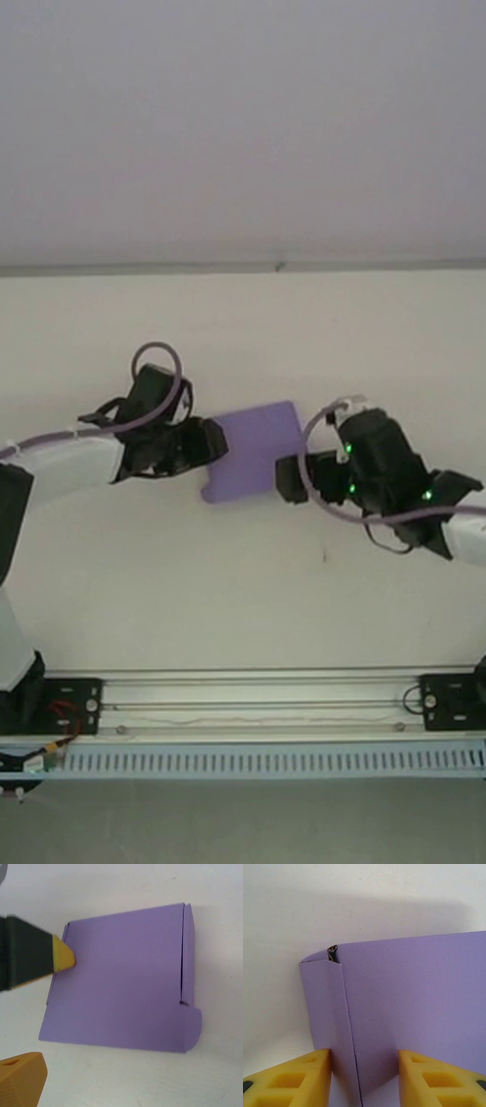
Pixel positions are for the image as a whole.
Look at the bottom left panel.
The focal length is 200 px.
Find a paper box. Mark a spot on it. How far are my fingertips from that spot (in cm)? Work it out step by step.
Where the fingertips would meet: at (149, 1061), depth ≈ 9.4 cm
Paper box: at (121, 981), depth ≈ 18.5 cm
Ahead = object depth - fingertip depth = 18.5 - 9.4 = 9.1 cm
Right of the fingertips ≈ -2.5 cm
Down from the fingertips ≈ -4.0 cm
Total distance = sqrt(ahead^2 + right^2 + down^2) = sqrt(9.1^2 + (-2.5)^2 + (-4.0)^2) = 10.2 cm
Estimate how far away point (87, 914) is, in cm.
29.2
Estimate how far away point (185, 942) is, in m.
0.176
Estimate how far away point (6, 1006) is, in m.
0.277
